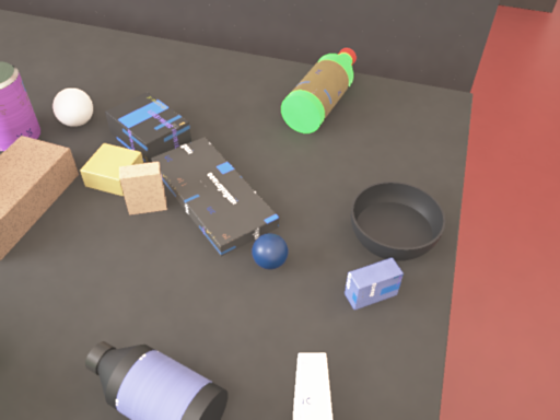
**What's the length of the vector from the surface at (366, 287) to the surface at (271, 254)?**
11.5 centimeters.

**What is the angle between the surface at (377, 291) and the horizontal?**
90°.

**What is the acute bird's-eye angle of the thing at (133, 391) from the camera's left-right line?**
29°.

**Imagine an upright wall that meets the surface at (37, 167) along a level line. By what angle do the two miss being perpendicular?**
0°.

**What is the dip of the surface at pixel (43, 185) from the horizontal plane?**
89°.

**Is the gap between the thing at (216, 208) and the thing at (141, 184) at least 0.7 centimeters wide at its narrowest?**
Yes.

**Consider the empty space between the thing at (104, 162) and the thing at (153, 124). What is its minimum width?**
0.8 centimeters.

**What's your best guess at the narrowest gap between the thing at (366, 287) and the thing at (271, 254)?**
7.7 centimeters.

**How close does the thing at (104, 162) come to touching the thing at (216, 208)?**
1.2 centimeters.

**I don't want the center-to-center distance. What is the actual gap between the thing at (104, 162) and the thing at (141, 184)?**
1.6 centimeters.

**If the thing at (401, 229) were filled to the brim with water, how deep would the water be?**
2.9 centimeters.

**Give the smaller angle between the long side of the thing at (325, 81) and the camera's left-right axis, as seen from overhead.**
63°.

